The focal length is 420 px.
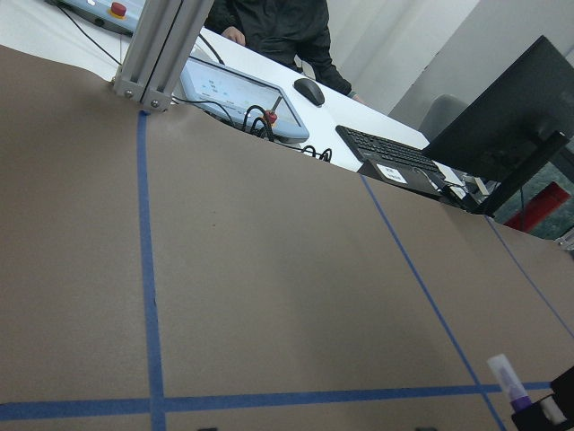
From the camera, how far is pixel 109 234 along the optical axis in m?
0.358

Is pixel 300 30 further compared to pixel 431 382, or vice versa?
pixel 300 30

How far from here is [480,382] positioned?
50.2cm

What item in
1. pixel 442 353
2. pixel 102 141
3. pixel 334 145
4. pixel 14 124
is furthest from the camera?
pixel 334 145

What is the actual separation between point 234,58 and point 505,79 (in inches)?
26.10

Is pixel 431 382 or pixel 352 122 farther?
pixel 352 122

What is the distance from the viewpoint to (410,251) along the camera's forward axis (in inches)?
25.26

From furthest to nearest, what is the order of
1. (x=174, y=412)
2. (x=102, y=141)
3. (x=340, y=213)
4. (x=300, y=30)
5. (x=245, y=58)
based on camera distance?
(x=300, y=30) → (x=245, y=58) → (x=340, y=213) → (x=102, y=141) → (x=174, y=412)

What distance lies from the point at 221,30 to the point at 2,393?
163.8 cm

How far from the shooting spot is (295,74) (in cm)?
130.7

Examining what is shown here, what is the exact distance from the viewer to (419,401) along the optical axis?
0.420m

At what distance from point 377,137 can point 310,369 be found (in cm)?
97.1

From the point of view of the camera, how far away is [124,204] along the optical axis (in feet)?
1.282

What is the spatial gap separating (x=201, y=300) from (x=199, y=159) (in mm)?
207

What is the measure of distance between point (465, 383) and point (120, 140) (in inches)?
18.85

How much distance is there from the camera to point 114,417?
0.856ft

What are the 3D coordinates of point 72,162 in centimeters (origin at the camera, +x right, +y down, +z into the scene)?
(-20.2, -5.2, 39.2)

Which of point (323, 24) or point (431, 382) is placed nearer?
point (431, 382)

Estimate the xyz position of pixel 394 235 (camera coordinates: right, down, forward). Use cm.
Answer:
(16.8, 2.9, 65.4)

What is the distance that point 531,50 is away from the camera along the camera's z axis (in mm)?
780

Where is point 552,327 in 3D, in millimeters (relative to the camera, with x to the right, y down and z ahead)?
(474, 196, 740)

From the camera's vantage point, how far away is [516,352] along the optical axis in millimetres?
603

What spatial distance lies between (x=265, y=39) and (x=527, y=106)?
43.84 inches
